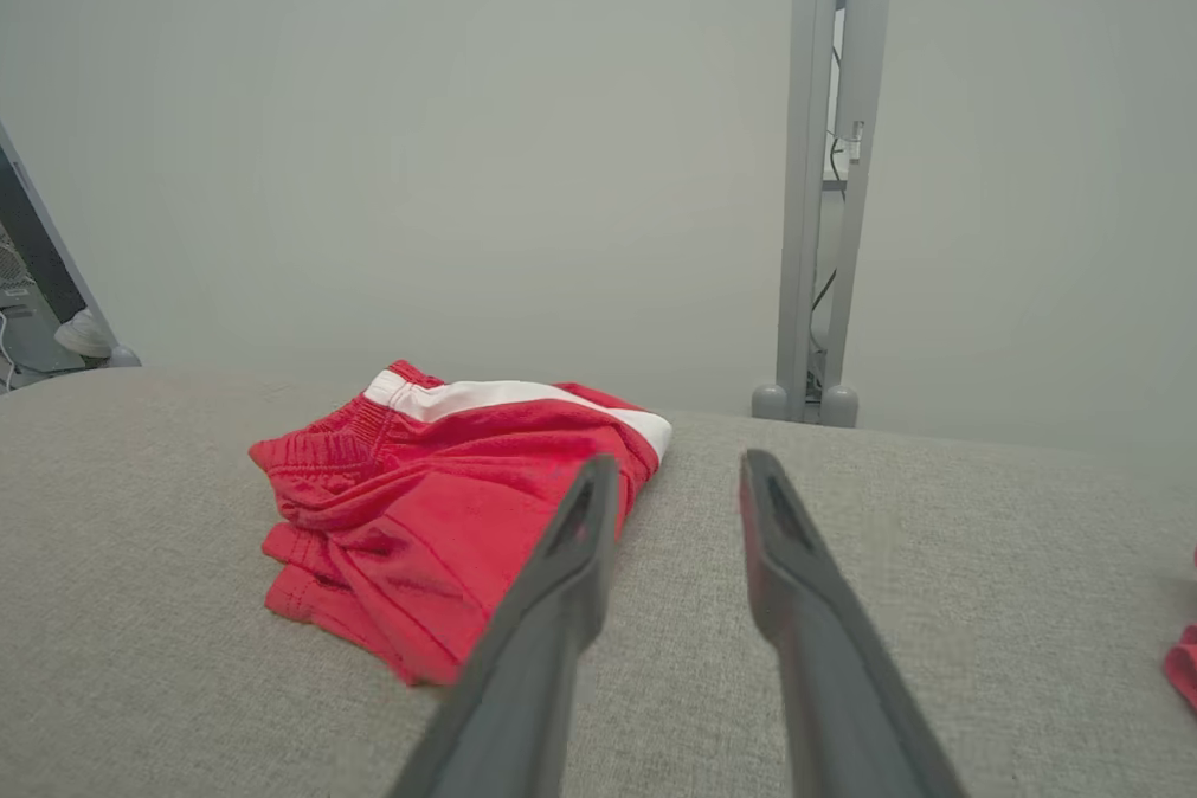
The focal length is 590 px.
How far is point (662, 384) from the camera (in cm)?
67.2
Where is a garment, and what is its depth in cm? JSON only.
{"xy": [420, 482], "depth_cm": 22.7}
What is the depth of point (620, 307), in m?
0.636
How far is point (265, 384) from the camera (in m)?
0.451
